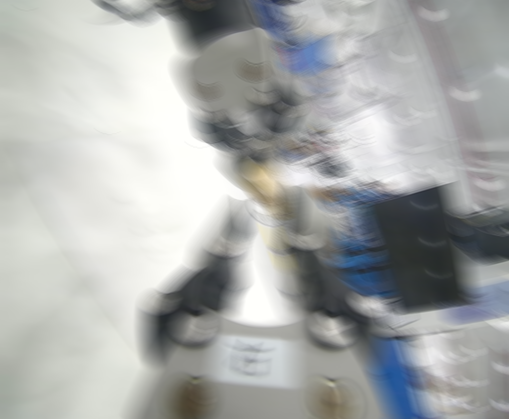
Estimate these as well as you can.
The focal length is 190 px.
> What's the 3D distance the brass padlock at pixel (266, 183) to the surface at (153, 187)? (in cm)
23.0
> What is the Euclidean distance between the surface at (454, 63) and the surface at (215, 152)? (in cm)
644.0
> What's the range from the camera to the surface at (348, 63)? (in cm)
284.8
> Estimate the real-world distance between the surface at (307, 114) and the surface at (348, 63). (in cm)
98.2
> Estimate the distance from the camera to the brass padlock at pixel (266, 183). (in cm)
15.2
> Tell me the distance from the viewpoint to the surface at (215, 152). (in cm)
47.5
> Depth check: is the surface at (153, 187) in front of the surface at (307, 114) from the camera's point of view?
yep
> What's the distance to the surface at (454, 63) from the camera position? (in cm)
380.4
